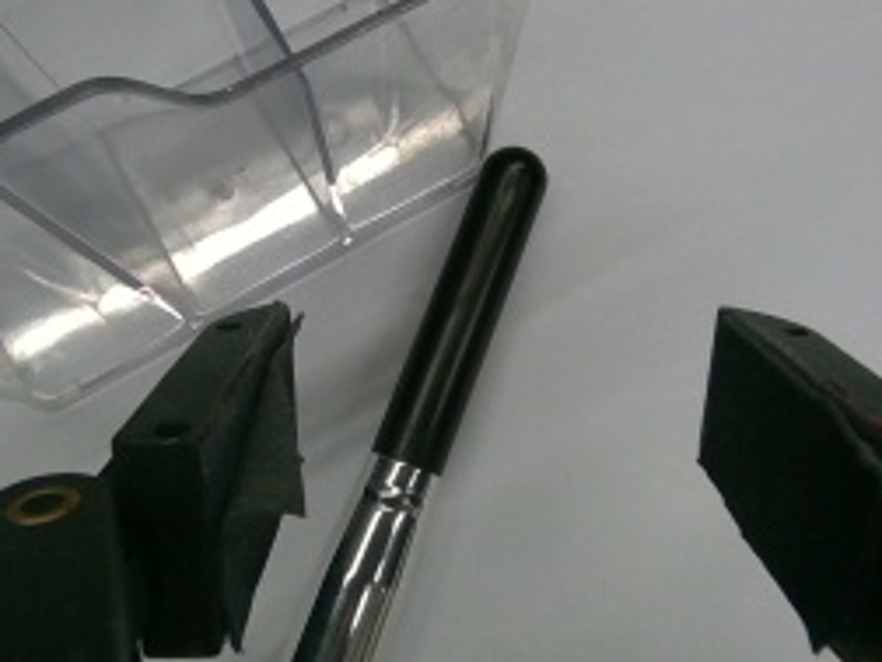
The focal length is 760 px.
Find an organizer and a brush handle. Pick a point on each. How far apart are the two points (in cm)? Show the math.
Organizer: pixel (264, 155), depth: about 12.0 cm
Brush handle: pixel (435, 387), depth: about 16.4 cm
Gap in the image plane: about 4.9 cm
Depth gap = 16.4 - 12.0 = 4.4 cm
Straight-line distance = sqrt(gap in the image plane^2 + depth gap^2) = sqrt(4.9^2 + 4.4^2) = 6.6 cm
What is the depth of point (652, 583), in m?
0.170
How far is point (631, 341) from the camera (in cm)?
18.2
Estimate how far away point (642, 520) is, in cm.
17.3
